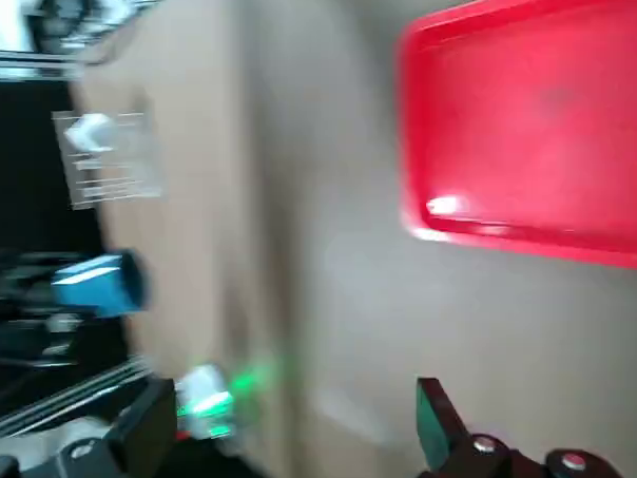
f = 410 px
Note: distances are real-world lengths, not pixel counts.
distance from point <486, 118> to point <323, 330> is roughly 47.8 cm
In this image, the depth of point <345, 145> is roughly 62.4 cm.
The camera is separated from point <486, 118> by 46.5 cm.
